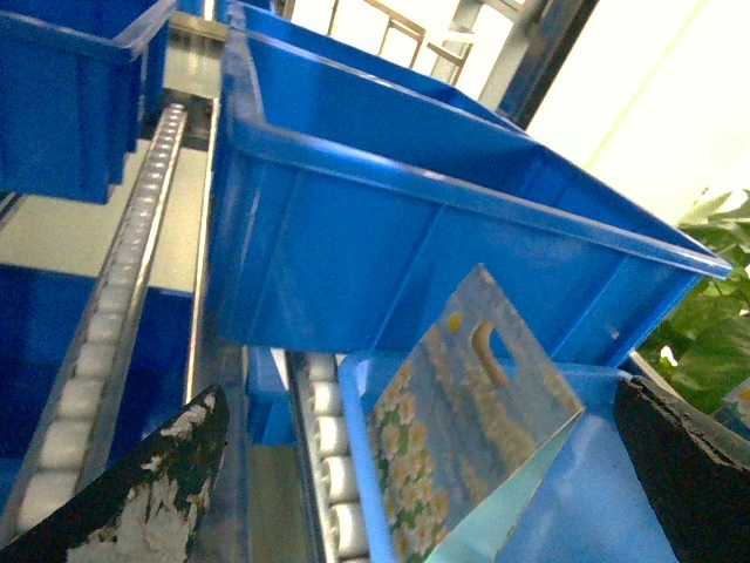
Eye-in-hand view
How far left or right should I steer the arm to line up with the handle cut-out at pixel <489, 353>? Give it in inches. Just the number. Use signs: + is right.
+1.9
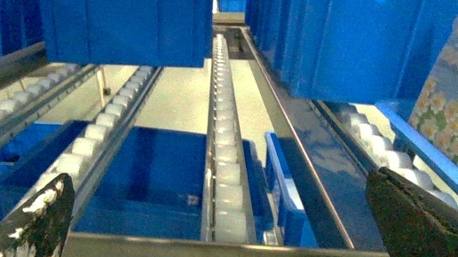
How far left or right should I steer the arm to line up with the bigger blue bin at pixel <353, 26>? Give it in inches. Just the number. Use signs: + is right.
+6.9
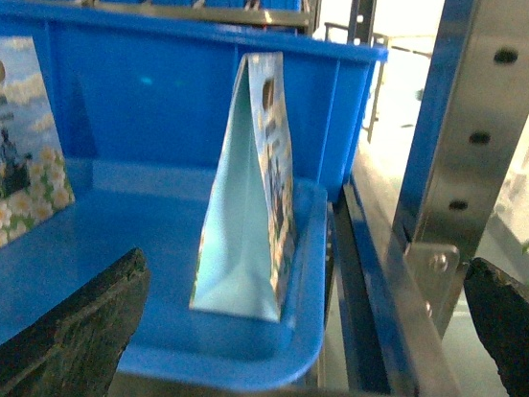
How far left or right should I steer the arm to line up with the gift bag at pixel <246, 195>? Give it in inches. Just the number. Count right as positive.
-1.1
